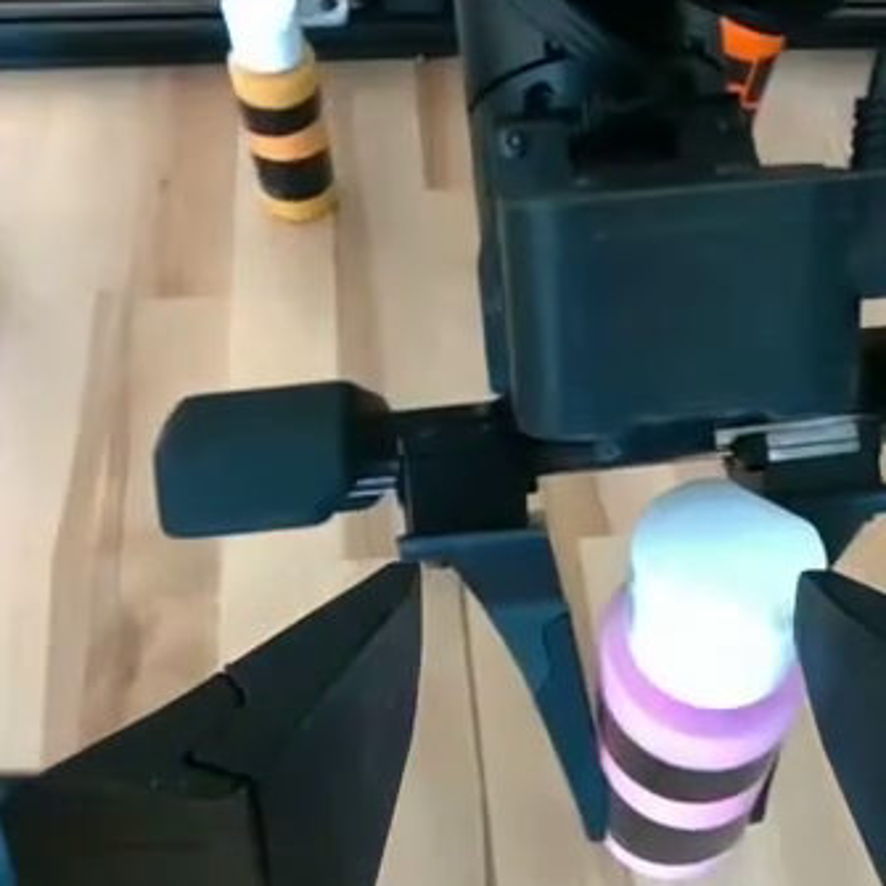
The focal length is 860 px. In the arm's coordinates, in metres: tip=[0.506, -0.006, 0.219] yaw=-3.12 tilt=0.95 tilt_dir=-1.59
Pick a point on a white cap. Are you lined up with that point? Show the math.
White cap: pixel (699, 696)
Going straight down, the gripper lands at: (592, 676)
Gap right in the image ≈ 0.015 m
Gap up in the image ≈ -0.005 m
Image right, in the arm's axes = (cos(yaw), sin(yaw)) = (cos(-3.12), sin(-3.12)) = (-1.000, -0.022)
Image up, in the arm's axes = (-sin(yaw), cos(yaw)) = (0.022, -1.000)
Move = gap right × image right + gap up × image up = 0.015 × (-1.000, -0.022) + (-0.005) × (0.022, -1.000) = (-0.015, 0.005) m
Goal = tip + move = (0.506, -0.006) + (-0.015, 0.005) = (0.491, -0.001) m
Distance to move = √((-0.015)² + 0.005²) = 0.016 m
Lined up (within 0.02 m)? 0.016 < 0.02, so yes
